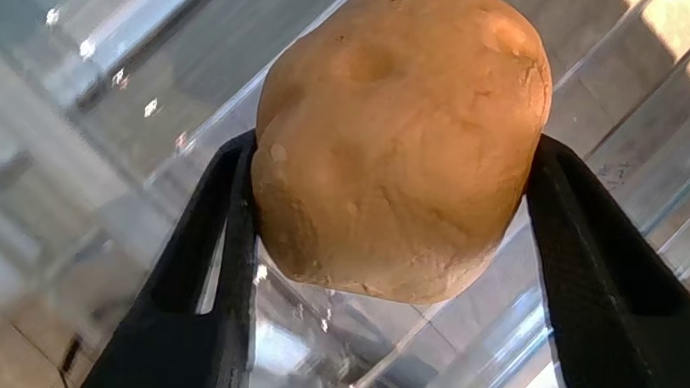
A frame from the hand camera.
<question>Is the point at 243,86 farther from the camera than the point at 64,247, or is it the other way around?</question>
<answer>the point at 243,86</answer>
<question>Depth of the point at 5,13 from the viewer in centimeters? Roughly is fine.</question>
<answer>28 centimeters</answer>
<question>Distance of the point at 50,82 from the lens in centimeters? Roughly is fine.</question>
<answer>29 centimeters</answer>
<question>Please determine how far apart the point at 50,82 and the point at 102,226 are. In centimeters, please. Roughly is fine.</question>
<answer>8 centimeters</answer>
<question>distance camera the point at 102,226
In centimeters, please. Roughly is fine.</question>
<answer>28 centimeters</answer>
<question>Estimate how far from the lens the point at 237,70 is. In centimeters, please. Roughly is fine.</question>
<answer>33 centimeters</answer>
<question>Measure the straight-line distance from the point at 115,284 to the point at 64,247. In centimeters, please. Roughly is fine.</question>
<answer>3 centimeters</answer>
